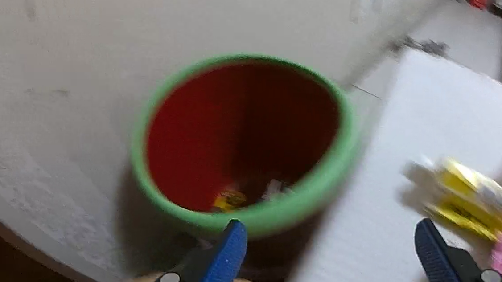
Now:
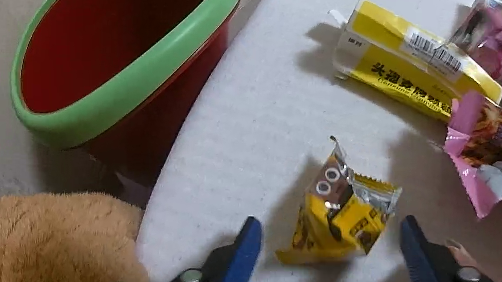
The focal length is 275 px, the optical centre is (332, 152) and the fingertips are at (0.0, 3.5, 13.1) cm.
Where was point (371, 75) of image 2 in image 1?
[450, 212]
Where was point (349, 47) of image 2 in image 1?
[437, 193]
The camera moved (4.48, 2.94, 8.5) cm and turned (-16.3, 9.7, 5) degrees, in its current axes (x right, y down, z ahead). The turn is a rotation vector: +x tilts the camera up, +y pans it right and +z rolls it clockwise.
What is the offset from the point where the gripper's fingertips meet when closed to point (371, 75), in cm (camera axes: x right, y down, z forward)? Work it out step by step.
In image 1: (450, 212)
Lens distortion: too large to triangulate
Estimated depth ~ 18.1 cm
Right of the camera ~ 2.7 cm
Down from the camera ~ -5.3 cm
Offset = (right, down, depth) - fingertips = (2.7, -5.3, 18.1) - (0.0, 3.5, 13.1) = (2.7, -8.8, 5.0) cm
If I closed now, would that point be between the fingertips? no
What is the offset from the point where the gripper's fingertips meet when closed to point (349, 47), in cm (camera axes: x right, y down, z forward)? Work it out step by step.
In image 1: (437, 193)
Lens distortion: too large to triangulate
Estimated depth ~ 17.5 cm
Right of the camera ~ 1.2 cm
Down from the camera ~ -7.0 cm
Offset = (right, down, depth) - fingertips = (1.2, -7.0, 17.5) - (0.0, 3.5, 13.1) = (1.2, -10.5, 4.4) cm
If I closed now, would that point be between the fingertips? no
